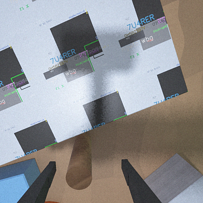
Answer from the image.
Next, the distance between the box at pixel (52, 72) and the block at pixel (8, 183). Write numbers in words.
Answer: fourteen centimetres
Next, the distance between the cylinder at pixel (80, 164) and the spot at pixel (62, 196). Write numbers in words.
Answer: twelve centimetres
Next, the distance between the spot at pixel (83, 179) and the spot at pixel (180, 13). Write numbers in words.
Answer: twenty centimetres
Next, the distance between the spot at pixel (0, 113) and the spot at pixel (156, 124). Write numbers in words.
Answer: eighteen centimetres
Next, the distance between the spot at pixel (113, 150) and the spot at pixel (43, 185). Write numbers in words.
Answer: eleven centimetres
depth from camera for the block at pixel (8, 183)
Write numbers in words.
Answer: fifteen centimetres
